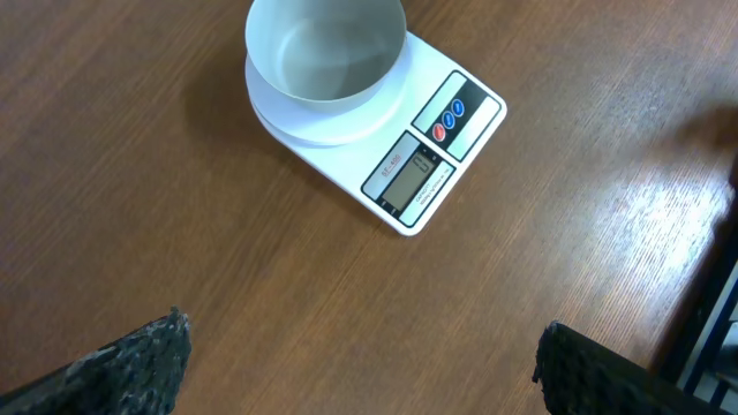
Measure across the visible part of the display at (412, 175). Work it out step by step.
Real size ≈ 5.2 cm
Edges: (391, 204), (426, 157)
Size in the image = √((426 − 391)² + (204 − 157)²) = 59 px
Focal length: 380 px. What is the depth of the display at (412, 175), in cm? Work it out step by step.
Depth = focal length × real size ÷ size in the image = 380 × 5.2 ÷ 59 = 33.5 cm
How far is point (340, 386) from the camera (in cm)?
30.7
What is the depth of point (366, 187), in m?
0.32
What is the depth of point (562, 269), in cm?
32.2
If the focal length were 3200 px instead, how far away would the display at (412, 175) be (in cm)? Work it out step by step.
Depth = focal length × real size ÷ size in the image = 3200 × 5.2 ÷ 59 = 282.0 cm
